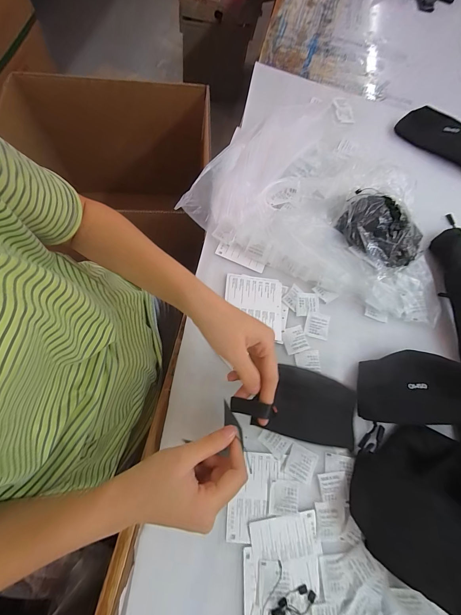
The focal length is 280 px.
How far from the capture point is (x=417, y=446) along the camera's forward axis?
42.4cm

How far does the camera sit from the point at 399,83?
68.7 centimetres

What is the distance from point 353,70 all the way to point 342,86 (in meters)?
0.077

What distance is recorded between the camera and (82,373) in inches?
12.16

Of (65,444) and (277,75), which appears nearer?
(65,444)

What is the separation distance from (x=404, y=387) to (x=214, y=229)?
1.268ft

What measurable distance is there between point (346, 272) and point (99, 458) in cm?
44.8

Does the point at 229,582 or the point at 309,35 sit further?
the point at 309,35

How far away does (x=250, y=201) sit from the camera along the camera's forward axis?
1.452ft

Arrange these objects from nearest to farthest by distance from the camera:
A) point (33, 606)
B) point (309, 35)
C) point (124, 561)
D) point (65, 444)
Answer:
point (65, 444)
point (124, 561)
point (33, 606)
point (309, 35)

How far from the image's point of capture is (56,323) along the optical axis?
24.3 cm

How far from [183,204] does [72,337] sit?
29.3 centimetres

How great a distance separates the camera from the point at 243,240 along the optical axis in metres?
0.475

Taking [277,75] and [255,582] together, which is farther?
[277,75]

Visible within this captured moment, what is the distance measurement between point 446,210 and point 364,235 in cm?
25.2

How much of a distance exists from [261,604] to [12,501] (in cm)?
31.1

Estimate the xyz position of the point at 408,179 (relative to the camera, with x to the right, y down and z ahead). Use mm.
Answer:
(349, -261, 556)

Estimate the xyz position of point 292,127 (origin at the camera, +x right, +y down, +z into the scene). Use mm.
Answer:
(113, -343, 493)

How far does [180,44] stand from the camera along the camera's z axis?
1773mm

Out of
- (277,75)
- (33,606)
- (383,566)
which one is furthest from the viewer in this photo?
(277,75)

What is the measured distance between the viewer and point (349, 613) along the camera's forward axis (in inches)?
15.11

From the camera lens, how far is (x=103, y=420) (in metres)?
0.343

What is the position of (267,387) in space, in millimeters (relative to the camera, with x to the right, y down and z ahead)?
(34, 76, 293)
